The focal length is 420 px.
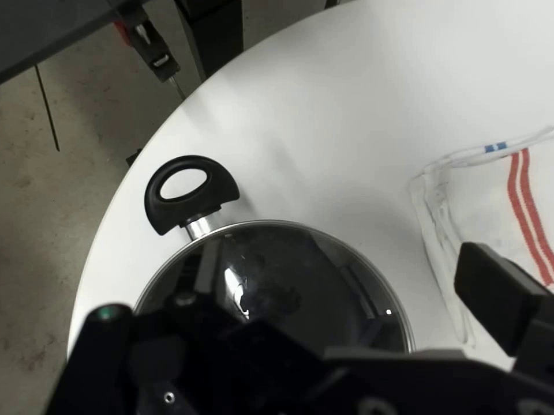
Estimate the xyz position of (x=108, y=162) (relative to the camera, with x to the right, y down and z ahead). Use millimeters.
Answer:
(-503, -134, 1246)

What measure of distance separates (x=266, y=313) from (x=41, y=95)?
3.819 ft

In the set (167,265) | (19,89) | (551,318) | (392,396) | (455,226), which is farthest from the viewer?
(19,89)

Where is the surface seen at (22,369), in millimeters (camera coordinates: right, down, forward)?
(-758, 485, 1234)

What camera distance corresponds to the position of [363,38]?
48.5cm

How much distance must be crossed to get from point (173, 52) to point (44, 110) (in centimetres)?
42.2

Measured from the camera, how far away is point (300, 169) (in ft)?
1.587

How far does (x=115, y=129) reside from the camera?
49.05 inches

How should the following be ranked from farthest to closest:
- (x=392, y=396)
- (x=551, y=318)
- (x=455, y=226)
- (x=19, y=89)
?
(x=19, y=89), (x=455, y=226), (x=551, y=318), (x=392, y=396)

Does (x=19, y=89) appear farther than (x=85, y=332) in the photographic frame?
Yes

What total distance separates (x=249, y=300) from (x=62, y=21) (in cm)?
27.5

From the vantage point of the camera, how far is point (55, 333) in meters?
1.240

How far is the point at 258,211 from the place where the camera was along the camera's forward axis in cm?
48.3

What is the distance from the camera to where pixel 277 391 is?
0.263ft

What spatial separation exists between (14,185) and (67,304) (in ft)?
1.265

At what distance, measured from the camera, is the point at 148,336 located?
107 millimetres

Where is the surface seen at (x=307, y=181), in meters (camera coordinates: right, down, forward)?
(0.034, -0.030, 0.484)

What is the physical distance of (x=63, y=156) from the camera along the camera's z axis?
4.049ft

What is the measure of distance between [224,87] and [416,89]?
21.8 centimetres

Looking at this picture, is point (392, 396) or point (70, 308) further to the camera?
point (70, 308)

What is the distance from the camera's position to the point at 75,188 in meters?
1.239

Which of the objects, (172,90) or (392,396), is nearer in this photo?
(392,396)

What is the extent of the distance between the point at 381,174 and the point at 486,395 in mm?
413
